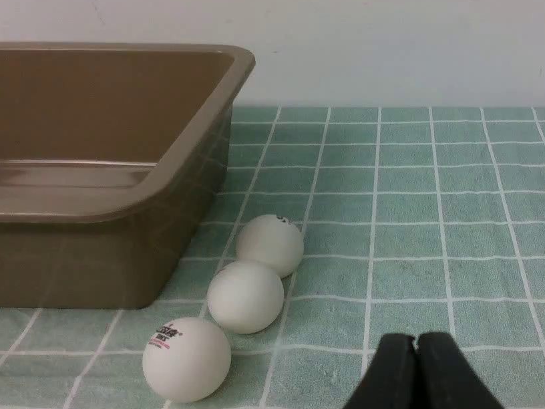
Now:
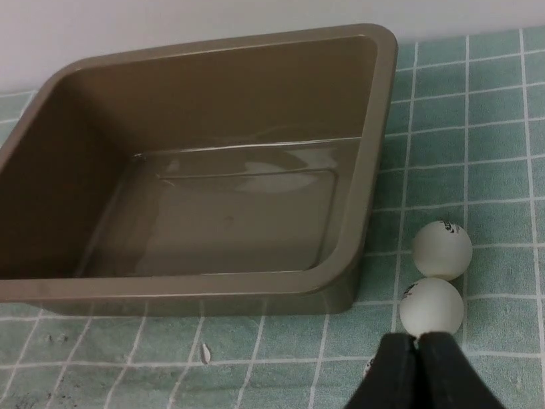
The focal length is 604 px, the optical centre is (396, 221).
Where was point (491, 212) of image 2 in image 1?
[331, 230]
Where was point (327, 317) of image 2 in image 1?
[120, 313]
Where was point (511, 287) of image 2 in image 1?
[341, 290]
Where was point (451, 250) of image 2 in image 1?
[279, 239]
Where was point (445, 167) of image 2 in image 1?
[289, 194]
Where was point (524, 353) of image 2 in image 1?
[345, 349]
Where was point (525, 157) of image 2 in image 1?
[371, 192]
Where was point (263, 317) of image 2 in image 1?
[38, 310]
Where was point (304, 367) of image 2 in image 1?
[75, 359]
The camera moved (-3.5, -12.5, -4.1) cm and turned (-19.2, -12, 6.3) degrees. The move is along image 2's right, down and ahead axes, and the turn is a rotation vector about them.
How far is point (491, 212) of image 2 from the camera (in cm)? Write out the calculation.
Match in image 1: (331, 230)
Lens distortion: small
Without the rotation = (331, 230) rotated by (19.2, 12, -6.3) degrees = (449, 21)
Parallax in y = 21 − 212 = -191 px
Pixels from centre = 21 − 221 = -200 px
Depth = (focal length × move down − pixels from centre × move ahead) / parallax = (604 × (-12.5) − (-200) × (-4.1)) / (-191) = (-7550 − 820) / (-191) = -8370 / (-191) = 43.8 cm
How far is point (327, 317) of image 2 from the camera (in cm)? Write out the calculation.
Match in image 1: (120, 313)
Lens distortion: small
Without the rotation = (120, 313) rotated by (19.2, 12, -6.3) degrees = (262, 130)
Parallax in y = 130 − 317 = -187 px
Pixels from centre = 130 − 221 = -91 px
Depth = (focal length × move down − pixels from centre × move ahead) / parallax = (604 × (-12.5) − (-91) × (-4.1)) / (-187) = (-7550 − 373.1) / (-187) = -7923.1 / (-187) = 42.4 cm
